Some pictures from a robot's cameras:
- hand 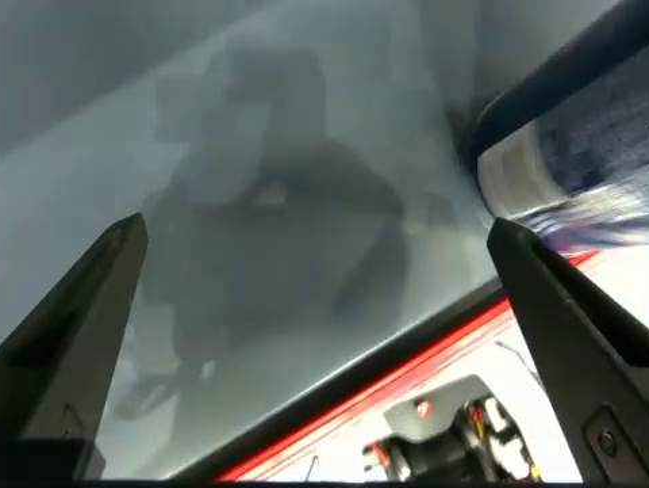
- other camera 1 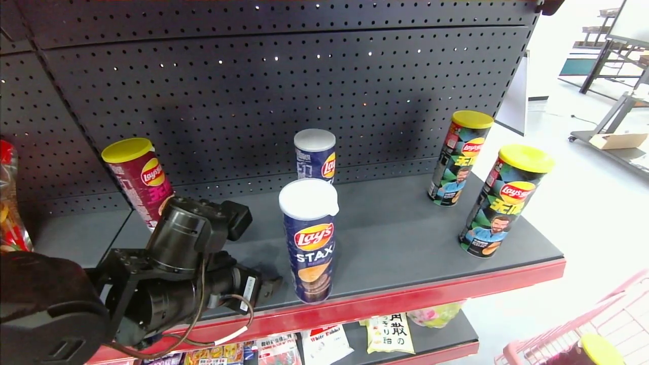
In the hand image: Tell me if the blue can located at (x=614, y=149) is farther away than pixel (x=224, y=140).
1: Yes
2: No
2: No
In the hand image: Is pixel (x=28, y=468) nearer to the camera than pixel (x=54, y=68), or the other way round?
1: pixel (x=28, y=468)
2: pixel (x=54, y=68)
1: pixel (x=28, y=468)
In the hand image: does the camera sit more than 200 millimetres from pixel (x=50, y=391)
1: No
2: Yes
1: No
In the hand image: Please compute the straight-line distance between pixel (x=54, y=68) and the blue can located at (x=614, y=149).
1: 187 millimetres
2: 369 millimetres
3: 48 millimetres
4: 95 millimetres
1: 187 millimetres
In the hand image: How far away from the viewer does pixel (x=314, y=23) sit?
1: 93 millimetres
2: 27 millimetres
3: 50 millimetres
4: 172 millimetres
4: 172 millimetres
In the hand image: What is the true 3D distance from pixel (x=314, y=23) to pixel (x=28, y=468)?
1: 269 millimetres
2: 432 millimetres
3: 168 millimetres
3: 168 millimetres
